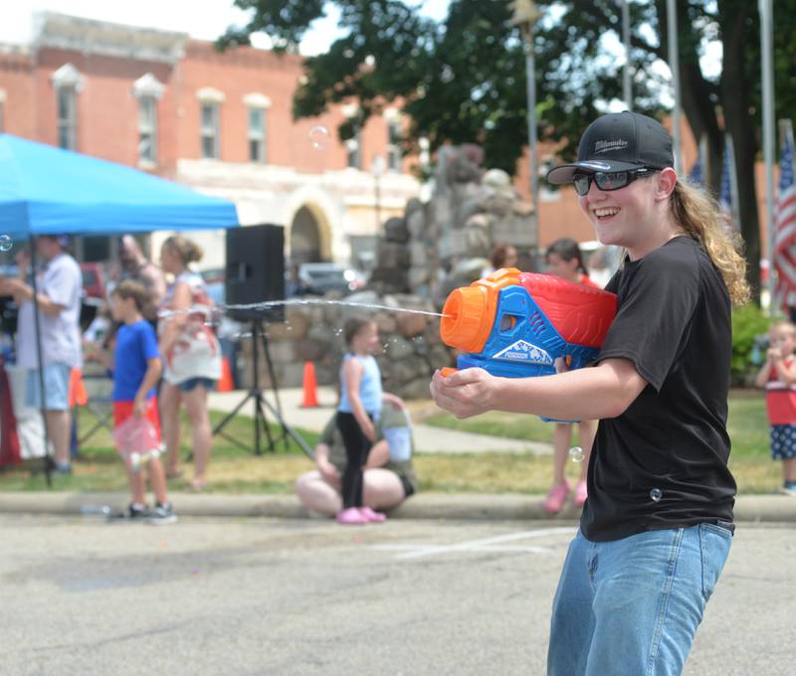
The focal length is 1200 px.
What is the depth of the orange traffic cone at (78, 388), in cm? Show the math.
Edges: (78, 368), (78, 406)
Actual size ≈ 34.2 cm
Apparent size = 406 - 368 = 38 px
Distance from the camera = focal length * actual size / apparent size = 1200 * 34.2 / 38 = 1080.0 cm
